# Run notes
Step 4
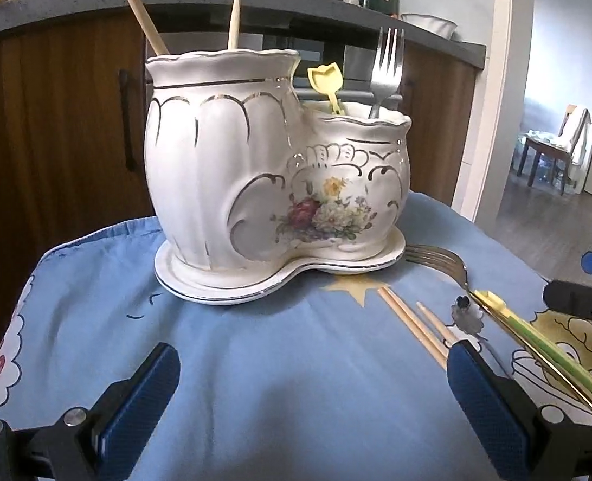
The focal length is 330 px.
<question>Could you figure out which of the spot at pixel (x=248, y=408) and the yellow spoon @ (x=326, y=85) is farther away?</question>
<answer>I think the yellow spoon @ (x=326, y=85).</answer>
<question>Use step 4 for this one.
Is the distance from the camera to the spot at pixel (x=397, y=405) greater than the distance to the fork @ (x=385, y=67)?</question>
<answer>No.</answer>
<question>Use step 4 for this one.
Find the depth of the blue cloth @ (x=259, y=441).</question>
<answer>It's about 12.9 centimetres away.</answer>
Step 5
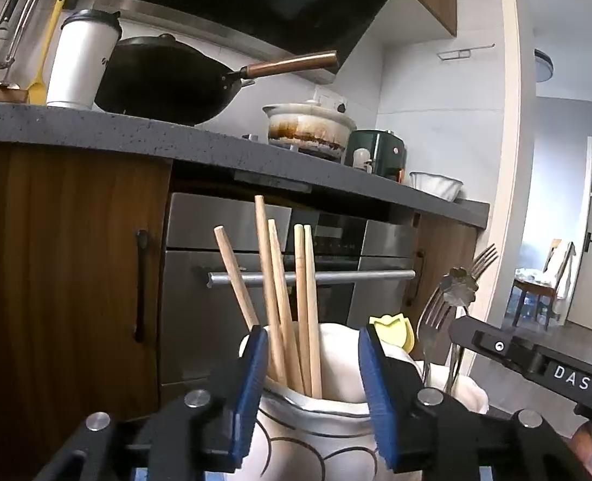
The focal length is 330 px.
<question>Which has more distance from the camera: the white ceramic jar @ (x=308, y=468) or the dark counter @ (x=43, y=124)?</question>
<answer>The dark counter.</answer>
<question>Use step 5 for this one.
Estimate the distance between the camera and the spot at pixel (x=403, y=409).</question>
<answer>The camera is 7.0 centimetres from the spot at pixel (x=403, y=409).</answer>
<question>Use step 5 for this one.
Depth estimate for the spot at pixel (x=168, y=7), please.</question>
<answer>Roughly 74.7 centimetres.</answer>
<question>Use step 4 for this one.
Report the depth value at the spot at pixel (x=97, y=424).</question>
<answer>That's 6.1 centimetres.</answer>
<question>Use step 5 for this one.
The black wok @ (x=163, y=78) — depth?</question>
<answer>It's 52.6 centimetres away.</answer>
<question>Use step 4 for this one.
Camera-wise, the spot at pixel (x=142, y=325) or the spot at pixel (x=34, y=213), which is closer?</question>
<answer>The spot at pixel (x=142, y=325) is closer to the camera.</answer>
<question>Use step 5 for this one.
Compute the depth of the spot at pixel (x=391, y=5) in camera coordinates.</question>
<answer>The camera is 102.2 centimetres from the spot at pixel (x=391, y=5).</answer>
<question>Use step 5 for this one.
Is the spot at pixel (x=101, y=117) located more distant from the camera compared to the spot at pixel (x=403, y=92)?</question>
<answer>No.</answer>
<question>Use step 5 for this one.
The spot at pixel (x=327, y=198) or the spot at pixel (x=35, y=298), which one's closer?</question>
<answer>The spot at pixel (x=35, y=298), I think.</answer>
